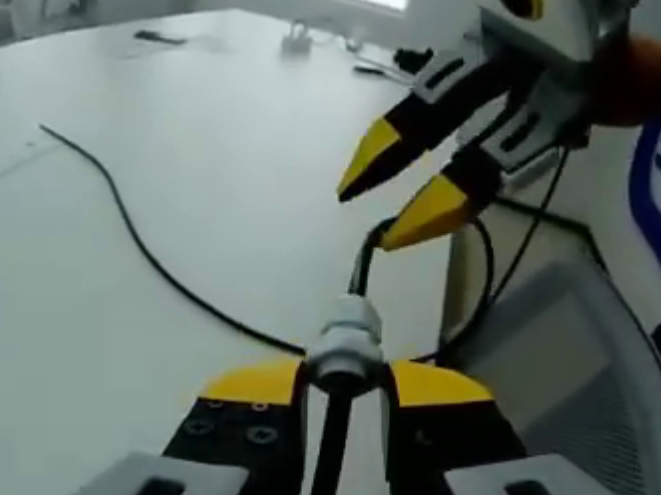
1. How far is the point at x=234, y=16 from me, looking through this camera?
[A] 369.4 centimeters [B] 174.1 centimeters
[B] 174.1 centimeters
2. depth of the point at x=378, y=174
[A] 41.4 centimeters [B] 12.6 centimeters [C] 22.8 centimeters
[C] 22.8 centimeters
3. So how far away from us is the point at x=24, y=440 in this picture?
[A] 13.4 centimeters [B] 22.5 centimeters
[B] 22.5 centimeters
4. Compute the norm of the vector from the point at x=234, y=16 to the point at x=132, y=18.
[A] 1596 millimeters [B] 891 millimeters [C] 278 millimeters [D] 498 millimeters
[D] 498 millimeters
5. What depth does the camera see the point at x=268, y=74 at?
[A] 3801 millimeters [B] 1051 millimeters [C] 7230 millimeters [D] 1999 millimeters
[B] 1051 millimeters
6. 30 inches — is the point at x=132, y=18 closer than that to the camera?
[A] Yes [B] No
[B] No
